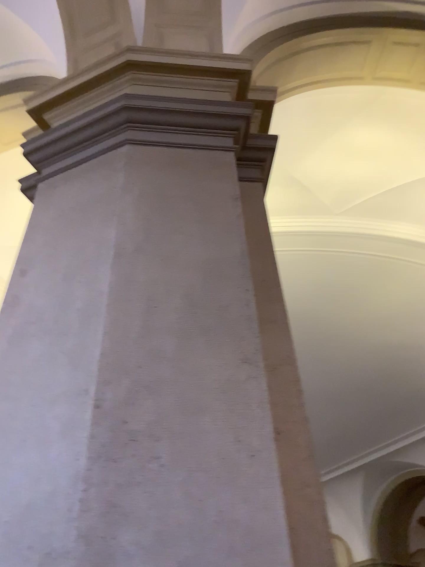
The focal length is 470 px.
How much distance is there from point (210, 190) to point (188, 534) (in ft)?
4.82

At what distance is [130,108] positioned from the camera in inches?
99.3

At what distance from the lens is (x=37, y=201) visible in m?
2.47

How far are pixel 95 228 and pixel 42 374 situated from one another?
710 millimetres

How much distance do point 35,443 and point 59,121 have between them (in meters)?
2.09

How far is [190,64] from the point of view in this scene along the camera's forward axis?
2814 mm

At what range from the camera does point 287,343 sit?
1.91 meters

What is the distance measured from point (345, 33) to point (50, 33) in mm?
2507

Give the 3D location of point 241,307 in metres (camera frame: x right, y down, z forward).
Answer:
(0.10, 0.09, 1.74)

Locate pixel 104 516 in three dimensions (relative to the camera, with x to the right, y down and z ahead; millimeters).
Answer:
(-285, 610, 1231)

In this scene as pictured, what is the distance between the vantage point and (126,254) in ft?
6.15

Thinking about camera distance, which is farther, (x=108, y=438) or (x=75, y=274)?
(x=75, y=274)

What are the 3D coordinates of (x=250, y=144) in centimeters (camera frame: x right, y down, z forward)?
(21, -78, 265)

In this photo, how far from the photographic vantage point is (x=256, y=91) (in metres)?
3.03

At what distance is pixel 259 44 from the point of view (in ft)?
12.1

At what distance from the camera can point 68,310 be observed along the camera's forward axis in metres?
1.78

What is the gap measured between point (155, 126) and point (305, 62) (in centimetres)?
241

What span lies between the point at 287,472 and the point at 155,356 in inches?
22.5

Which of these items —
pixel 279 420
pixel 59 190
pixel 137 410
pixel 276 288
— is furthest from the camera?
pixel 59 190

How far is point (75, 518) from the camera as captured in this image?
124cm

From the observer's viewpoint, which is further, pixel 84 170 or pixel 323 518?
pixel 84 170

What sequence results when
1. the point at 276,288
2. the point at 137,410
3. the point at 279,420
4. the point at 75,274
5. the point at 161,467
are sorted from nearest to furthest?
the point at 161,467 < the point at 137,410 < the point at 279,420 < the point at 75,274 < the point at 276,288

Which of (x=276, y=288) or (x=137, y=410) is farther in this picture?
(x=276, y=288)
